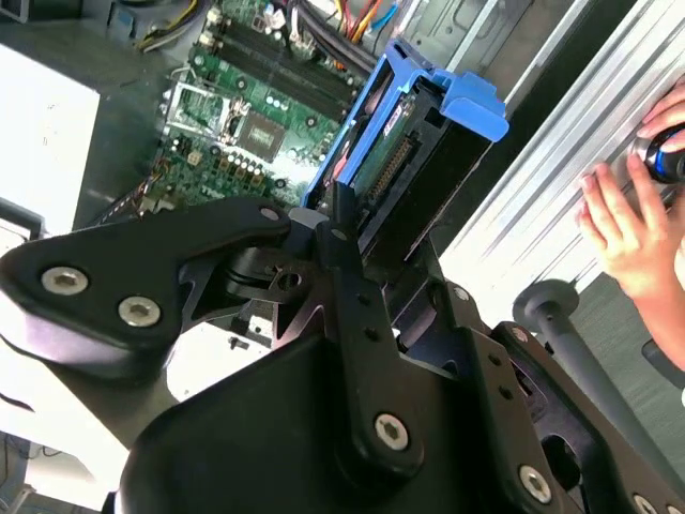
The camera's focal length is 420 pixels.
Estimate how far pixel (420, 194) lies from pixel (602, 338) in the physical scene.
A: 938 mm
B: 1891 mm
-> B: 1891 mm
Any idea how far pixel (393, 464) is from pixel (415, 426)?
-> 10 mm.
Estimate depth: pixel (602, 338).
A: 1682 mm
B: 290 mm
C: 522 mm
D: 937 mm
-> A: 1682 mm
